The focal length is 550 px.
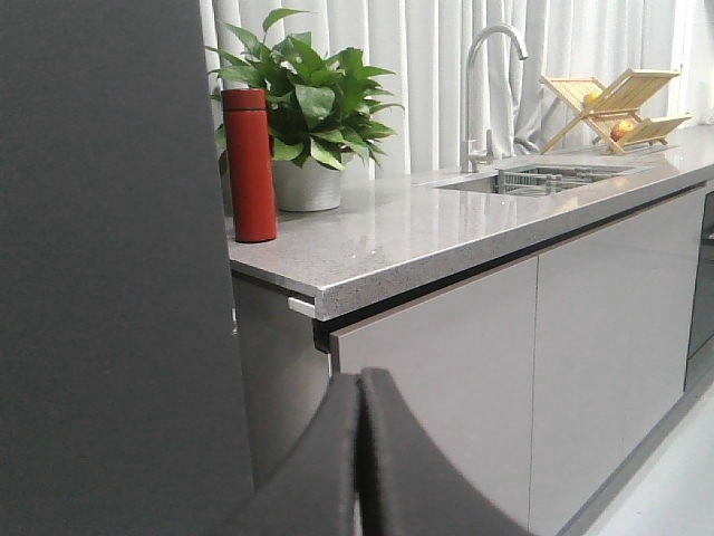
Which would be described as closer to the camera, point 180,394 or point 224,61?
point 180,394

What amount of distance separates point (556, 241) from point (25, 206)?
982 millimetres

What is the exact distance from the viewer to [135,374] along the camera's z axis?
1.588ft

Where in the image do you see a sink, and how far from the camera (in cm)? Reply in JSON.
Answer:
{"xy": [534, 176], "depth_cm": 179.8}

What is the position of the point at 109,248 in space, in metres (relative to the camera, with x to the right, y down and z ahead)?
(-0.197, -0.005, 0.448)

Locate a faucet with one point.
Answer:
(470, 98)

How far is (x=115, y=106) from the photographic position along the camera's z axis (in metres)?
0.427

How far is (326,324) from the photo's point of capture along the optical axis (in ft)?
2.394

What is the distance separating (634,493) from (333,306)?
4.601 feet

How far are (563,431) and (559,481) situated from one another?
0.431 feet

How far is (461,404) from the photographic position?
0.936 metres

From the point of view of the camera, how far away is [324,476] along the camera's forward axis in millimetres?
75

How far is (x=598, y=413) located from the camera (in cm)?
140.3

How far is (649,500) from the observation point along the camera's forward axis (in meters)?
1.579

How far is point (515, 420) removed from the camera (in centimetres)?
108.7

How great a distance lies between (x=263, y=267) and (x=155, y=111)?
35.6 centimetres

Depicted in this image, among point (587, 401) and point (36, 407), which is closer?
point (36, 407)

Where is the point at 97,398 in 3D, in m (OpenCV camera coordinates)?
(-0.214, 0.119, 0.463)

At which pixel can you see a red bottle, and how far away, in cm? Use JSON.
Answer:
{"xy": [249, 165], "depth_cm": 89.6}

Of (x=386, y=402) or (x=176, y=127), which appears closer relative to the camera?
(x=386, y=402)

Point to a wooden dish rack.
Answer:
(620,106)

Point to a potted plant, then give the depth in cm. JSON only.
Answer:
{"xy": [302, 111], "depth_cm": 103.7}
